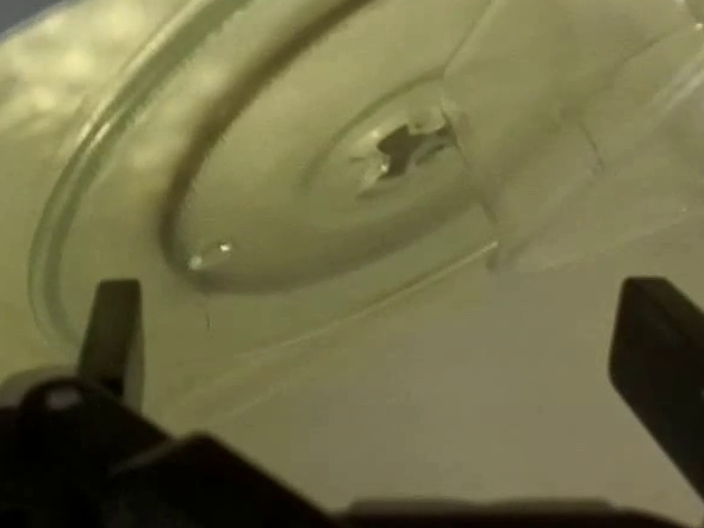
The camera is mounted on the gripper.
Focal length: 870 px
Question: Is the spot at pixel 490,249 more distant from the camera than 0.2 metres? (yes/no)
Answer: yes

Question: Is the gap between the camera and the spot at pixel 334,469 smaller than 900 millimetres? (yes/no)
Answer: yes

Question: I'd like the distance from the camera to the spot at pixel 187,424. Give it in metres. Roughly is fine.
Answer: About 0.43 metres.

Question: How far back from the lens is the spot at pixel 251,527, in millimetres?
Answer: Roughly 85 millimetres from the viewpoint.

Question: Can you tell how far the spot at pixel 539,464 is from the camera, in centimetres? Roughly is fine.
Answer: Around 42 centimetres.

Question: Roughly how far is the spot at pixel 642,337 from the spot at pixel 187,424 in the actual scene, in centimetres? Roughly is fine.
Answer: It comes to 31 centimetres.

